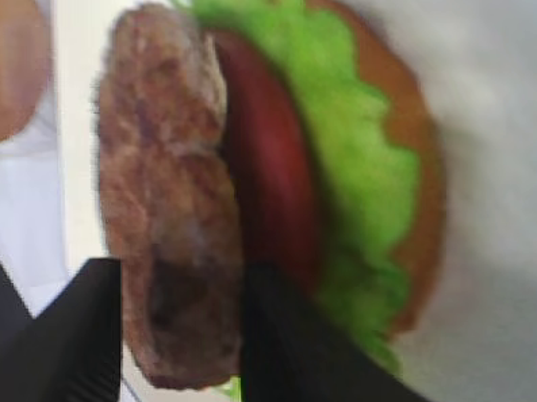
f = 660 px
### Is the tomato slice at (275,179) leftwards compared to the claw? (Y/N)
N

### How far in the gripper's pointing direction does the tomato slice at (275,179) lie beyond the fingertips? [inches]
Roughly 0.5 in.

